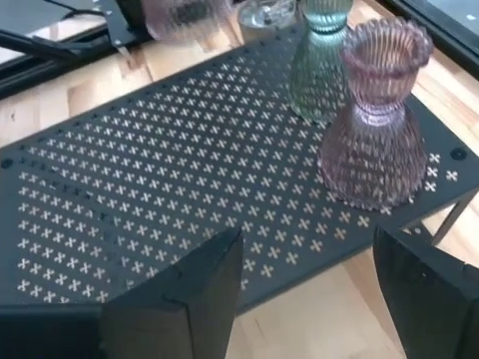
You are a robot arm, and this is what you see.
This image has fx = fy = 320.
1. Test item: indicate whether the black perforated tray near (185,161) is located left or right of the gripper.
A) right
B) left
B
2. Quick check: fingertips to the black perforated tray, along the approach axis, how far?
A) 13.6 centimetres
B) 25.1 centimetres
A
